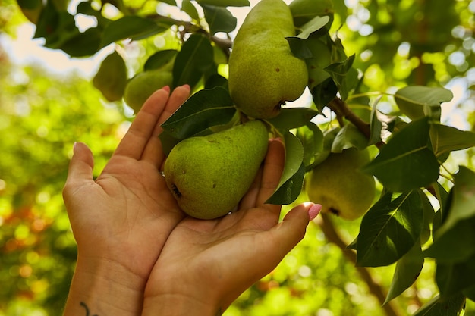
1. ok so the green leaf at 389,229 or the green pear at 215,169, which is the big one
the green pear
2. Before I do anything, I need to know how wide the green leaf at 389,229 is.
49 mm
3. How wide is the green pear at 215,169 from the gripper's point of view?
74 mm
4. How far is the green pear at 215,169 from the green leaf at 389,229?
164 mm
5. what is distance of the green leaf at 389,229 to the camera
590 mm
